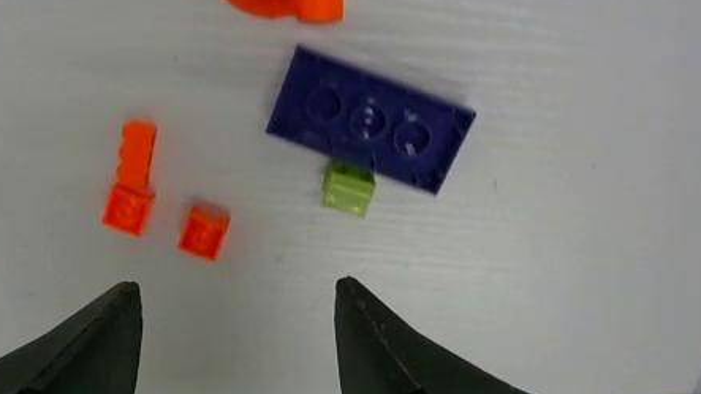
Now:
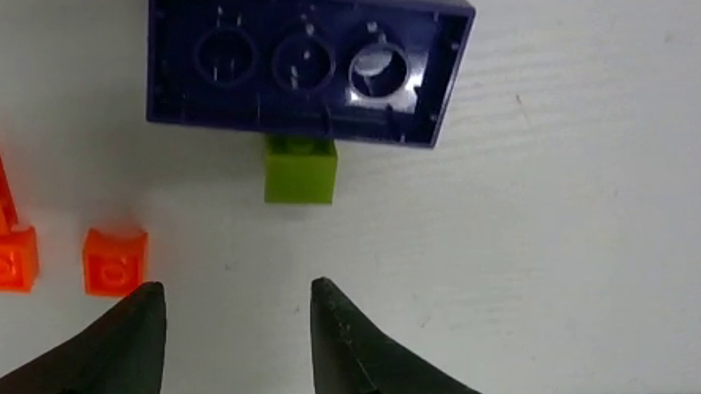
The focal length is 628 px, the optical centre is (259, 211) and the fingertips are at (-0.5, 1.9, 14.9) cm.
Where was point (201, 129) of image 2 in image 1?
[296, 146]
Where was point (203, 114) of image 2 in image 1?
[300, 137]
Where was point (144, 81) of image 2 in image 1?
[272, 108]
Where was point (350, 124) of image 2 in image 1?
[387, 166]
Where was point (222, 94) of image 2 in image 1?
[315, 127]
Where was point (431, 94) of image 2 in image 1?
[441, 159]
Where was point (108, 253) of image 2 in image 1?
[203, 222]
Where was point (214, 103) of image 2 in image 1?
[309, 132]
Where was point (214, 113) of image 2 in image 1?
[307, 138]
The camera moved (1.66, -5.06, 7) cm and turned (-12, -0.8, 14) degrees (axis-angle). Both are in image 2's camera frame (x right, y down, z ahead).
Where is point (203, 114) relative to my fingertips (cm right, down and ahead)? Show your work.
Match in image 1: (300, 137)
Lens distortion: small
With the camera's turn undone = (300, 137) rotated by (12, 0.8, -14) degrees = (274, -10)
Parallax in y = -10 - 114 = -124 px
Pixels from centre = -10 - 211 = -221 px
Depth = (focal length × move down - pixels from centre × move ahead) / parallax = (628 × (-5.06) - (-221) × 7) / (-124) = (-3177.68 - (-1547)) / (-124) = -1630.68 / (-124) = 13.2 cm
Right of the camera = (x - centre x) × depth / focal length = (203 - 259) × 13.2 / 628 = -1.2 cm
Down from the camera = (y - centre y) × depth / focal length = (114 - 211) × 13.2 / 628 = -2.0 cm
From the fingertips = (right, down, depth) - fingertips = (-1.2, -2.0, 13.2) - (-0.5, 1.9, 14.9) = (-0.7, -3.9, -1.7) cm
Between the fingers? no
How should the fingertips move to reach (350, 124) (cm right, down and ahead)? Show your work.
Match in image 1: (387, 166)
Lens distortion: small
With the camera's turn undone = (387, 166) rotated by (12, 0.8, -14) degrees = (370, -2)
Parallax in y = -2 - 124 = -126 px
Pixels from centre = -2 - 211 = -213 px
Depth = (focal length × move down - pixels from centre × move ahead) / parallax = (628 × (-5.06) - (-213) × 7) / (-126) = (-3177.68 - (-1491)) / (-126) = -1686.68 / (-126) = 13.4 cm
Right of the camera = (x - centre x) × depth / focal length = (350 - 259) × 13.4 / 628 = 1.9 cm
Down from the camera = (y - centre y) × depth / focal length = (124 - 211) × 13.4 / 628 = -1.9 cm
From the fingertips = (right, down, depth) - fingertips = (1.9, -1.9, 13.4) - (-0.5, 1.9, 14.9) = (2.4, -3.8, -1.5) cm
Between the fingers? no
